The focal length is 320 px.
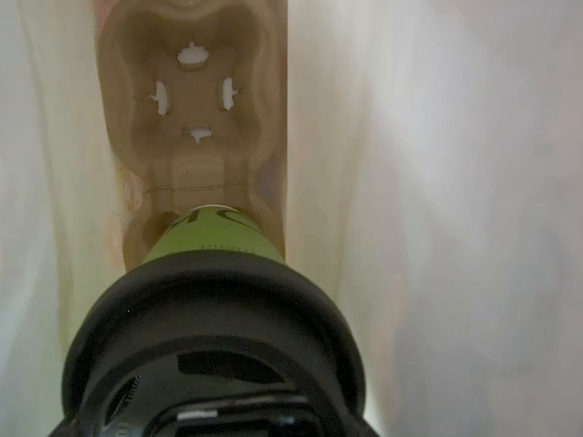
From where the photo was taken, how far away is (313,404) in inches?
2.75

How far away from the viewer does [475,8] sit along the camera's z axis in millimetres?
211

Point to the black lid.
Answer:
(212,307)

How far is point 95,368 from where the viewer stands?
6.2cm

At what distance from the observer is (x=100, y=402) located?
0.191 ft

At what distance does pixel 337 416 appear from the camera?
7.1cm

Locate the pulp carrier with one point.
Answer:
[194, 97]

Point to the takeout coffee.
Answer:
(212,244)

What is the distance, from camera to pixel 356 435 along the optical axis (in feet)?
0.239
